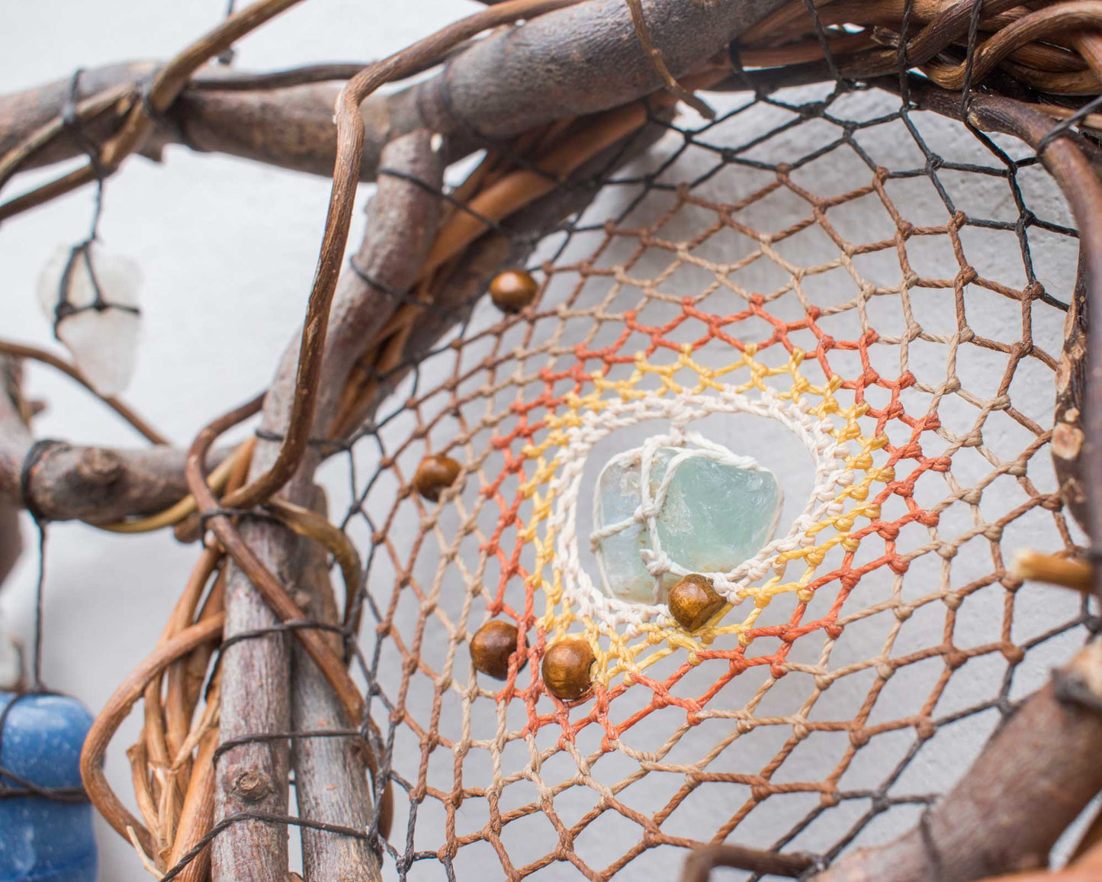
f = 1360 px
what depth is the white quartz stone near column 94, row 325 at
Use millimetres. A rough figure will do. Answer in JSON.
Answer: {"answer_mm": 262}
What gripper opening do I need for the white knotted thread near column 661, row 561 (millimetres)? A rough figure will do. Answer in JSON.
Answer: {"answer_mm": 45}
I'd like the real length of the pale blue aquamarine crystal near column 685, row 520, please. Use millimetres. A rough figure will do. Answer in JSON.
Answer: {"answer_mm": 28}
